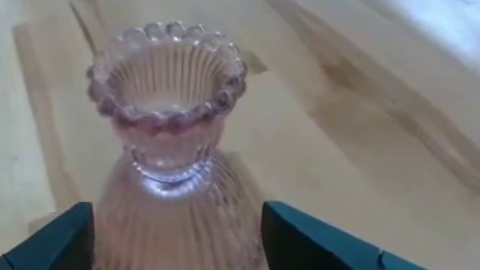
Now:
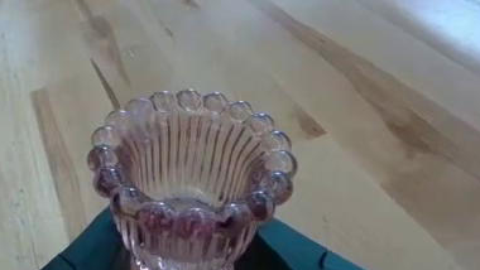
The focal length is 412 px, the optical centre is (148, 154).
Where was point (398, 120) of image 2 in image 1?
[329, 62]
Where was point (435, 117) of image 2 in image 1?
[360, 61]
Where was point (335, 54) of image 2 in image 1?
[286, 7]
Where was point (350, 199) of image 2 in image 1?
[279, 121]
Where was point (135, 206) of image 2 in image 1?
moved
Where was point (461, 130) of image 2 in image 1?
[379, 72]
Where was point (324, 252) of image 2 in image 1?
on the gripper
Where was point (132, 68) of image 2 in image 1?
[105, 10]
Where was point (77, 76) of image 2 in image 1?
[55, 14]
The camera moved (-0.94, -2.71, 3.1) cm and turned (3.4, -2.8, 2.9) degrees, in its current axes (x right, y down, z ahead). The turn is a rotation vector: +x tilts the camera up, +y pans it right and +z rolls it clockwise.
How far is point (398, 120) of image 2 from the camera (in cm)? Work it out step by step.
Match in image 1: (329, 62)
Lens distortion: small
Corrected for the turn = (329, 62) rotated by (-3.4, 2.8, -2.9) degrees = (347, 76)
Disparity in x = 347 - 398 = -51 px
Pixels from centre = 347 - 148 = 199 px
Depth = (focal length × move right - pixels from centre × move ahead) / disparity = (412 × (-0.94) - 199 × 3.1) / (-51) = (-387.28 - 616.9) / (-51) = -1004.18 / (-51) = 19.7 cm
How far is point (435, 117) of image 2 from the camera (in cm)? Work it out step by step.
Match in image 1: (360, 61)
Lens distortion: small
Corrected for the turn = (360, 61) rotated by (-3.4, 2.8, -2.9) degrees = (379, 73)
Disparity in x = 379 - 435 = -56 px
Pixels from centre = 379 - 148 = 231 px
Depth = (focal length × move right - pixels from centre × move ahead) / disparity = (412 × (-0.94) - 231 × 3.1) / (-56) = (-387.28 - 716.1) / (-56) = -1103.38 / (-56) = 19.7 cm
